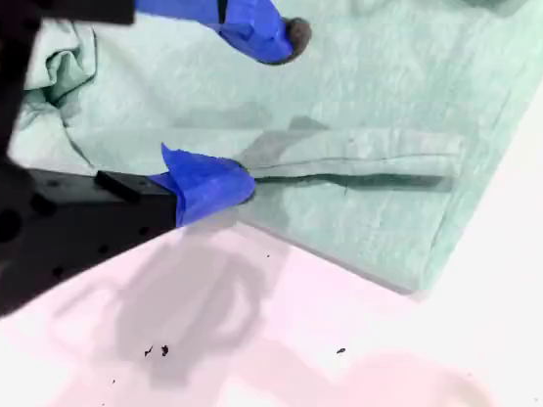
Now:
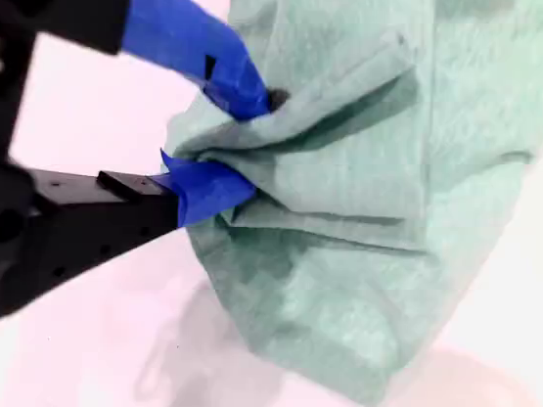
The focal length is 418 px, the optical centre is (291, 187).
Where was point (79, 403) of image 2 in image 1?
out of view
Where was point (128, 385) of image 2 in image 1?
out of view
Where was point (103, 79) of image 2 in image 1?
out of view
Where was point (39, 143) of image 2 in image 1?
out of view
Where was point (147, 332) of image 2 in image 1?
out of view
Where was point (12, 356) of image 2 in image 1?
out of view
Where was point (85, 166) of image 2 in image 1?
out of view
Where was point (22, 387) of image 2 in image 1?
out of view
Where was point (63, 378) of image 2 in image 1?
out of view
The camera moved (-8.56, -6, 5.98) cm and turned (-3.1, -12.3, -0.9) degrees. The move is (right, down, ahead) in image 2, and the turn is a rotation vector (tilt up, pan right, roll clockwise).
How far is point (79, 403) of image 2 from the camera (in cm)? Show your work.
Match in image 1: out of view, so can't triangulate
Depth ≈ 23.4 cm
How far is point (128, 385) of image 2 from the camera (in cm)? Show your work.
Match in image 1: out of view, so can't triangulate
Depth ≈ 21.7 cm
